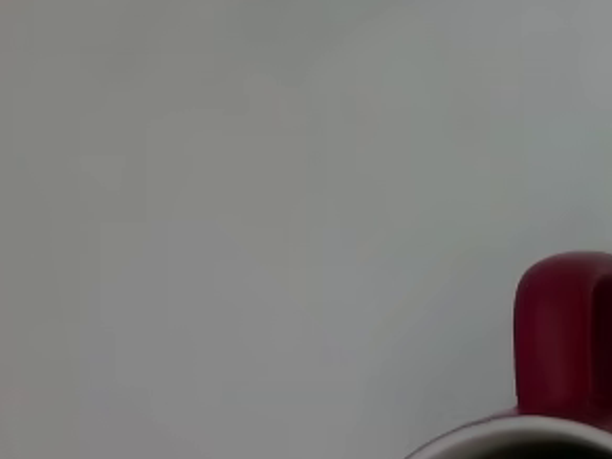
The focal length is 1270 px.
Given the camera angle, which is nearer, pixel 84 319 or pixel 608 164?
pixel 608 164

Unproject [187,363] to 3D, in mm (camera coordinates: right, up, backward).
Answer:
(-34, -39, -373)

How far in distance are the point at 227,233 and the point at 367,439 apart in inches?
2.96

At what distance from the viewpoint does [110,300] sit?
0.389 metres

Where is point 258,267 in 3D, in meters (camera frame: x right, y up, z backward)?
(-0.014, -0.011, -0.369)

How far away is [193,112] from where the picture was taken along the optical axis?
1.277 ft

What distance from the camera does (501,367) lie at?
33.1 centimetres

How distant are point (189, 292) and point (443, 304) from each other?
0.261 feet

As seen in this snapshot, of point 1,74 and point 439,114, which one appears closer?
point 439,114

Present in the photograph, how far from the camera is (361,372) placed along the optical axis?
348 mm

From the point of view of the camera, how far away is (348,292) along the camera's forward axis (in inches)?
13.95

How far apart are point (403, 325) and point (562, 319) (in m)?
0.086

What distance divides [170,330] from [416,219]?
8.2 cm

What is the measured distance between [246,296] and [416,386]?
0.059 meters

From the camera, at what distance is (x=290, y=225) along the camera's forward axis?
36.7 cm

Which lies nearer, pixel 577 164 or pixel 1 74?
pixel 577 164

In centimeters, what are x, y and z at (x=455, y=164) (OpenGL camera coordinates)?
(4.1, 1.8, -34.8)

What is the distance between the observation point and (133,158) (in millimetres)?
396

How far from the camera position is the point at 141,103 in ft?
1.308

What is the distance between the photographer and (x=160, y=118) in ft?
1.294

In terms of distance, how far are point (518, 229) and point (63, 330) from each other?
0.146 meters
